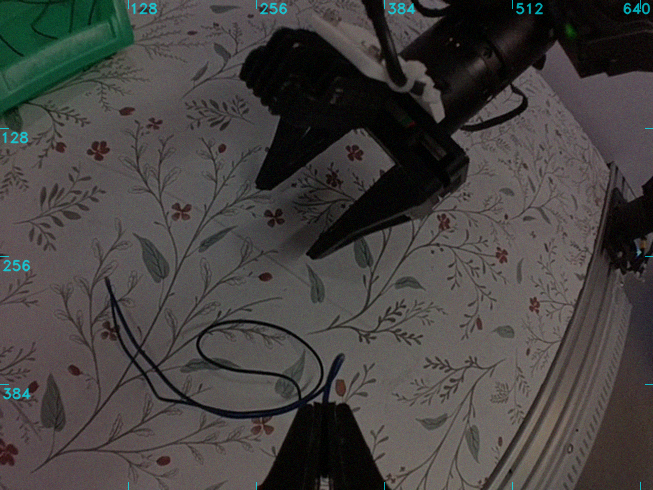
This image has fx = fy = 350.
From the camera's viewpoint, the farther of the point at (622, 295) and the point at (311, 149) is the point at (622, 295).
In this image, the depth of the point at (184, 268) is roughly 19.9 centimetres.
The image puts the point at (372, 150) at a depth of 28.7 centimetres.
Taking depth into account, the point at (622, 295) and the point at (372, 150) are 44.2 centimetres apart.
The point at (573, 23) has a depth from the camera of 12.3 centimetres.
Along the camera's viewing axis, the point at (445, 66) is 15.6 centimetres out.
